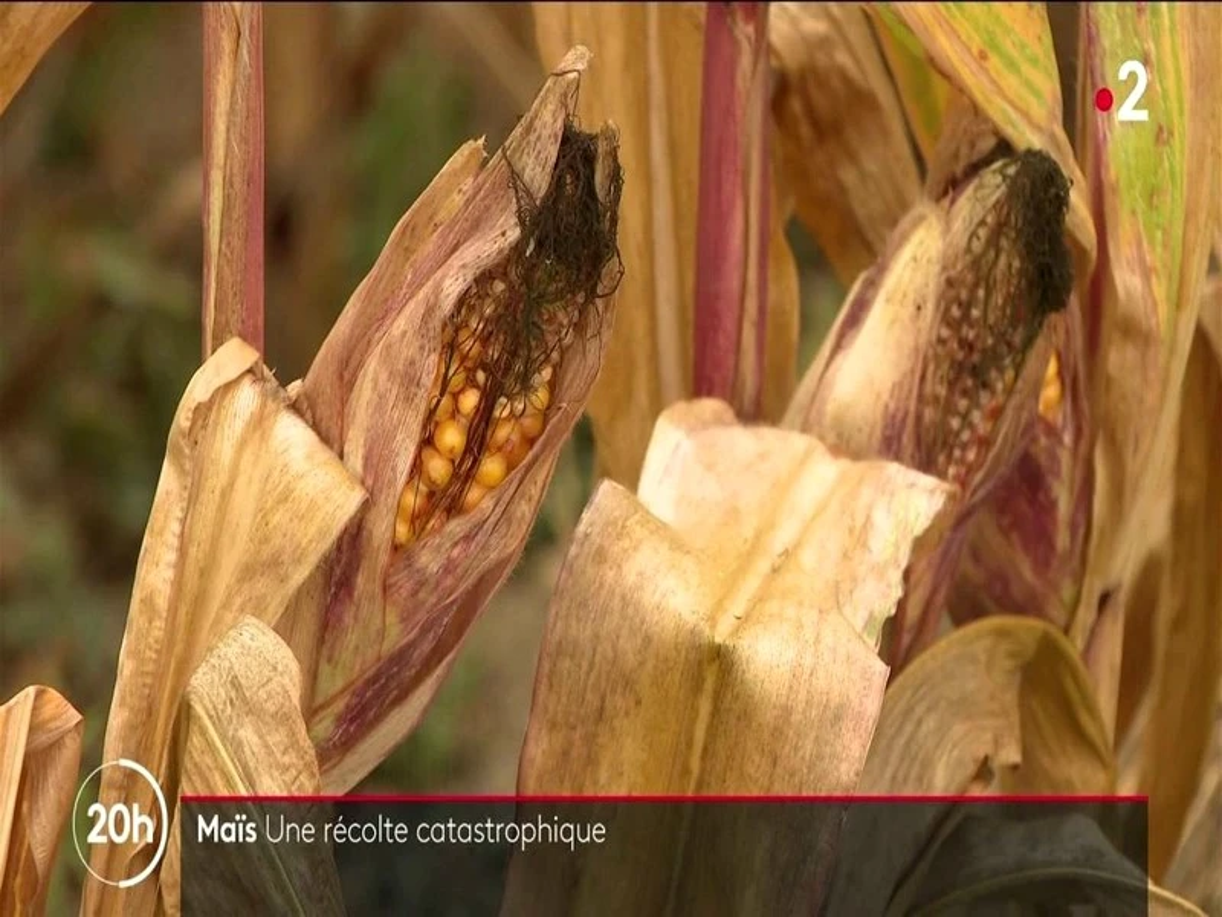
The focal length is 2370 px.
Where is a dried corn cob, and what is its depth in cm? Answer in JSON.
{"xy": [510, 346], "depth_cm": 56.4}
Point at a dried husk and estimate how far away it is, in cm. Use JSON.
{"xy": [382, 427], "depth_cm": 56.0}
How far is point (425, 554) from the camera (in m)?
0.570
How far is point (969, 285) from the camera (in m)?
0.658
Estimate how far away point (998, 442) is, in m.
0.666
